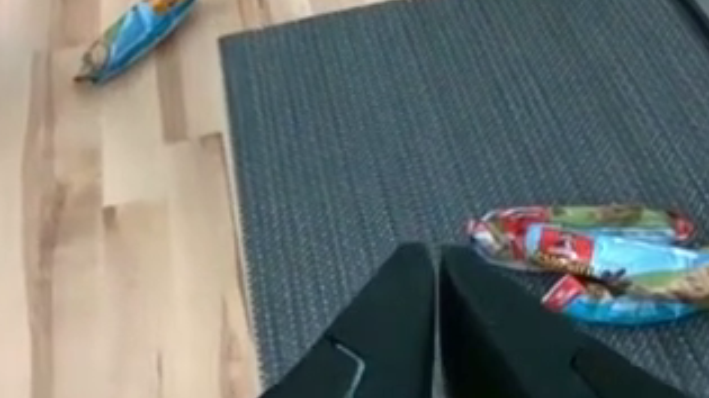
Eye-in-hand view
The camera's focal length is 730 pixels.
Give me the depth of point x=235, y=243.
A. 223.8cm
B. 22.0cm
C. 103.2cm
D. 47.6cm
D.
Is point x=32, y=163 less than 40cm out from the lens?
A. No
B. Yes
A.
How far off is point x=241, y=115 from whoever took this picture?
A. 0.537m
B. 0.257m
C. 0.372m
A.
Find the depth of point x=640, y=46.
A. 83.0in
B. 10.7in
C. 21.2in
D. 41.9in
C.
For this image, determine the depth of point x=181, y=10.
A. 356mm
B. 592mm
B.
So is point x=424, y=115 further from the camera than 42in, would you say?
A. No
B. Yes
A.
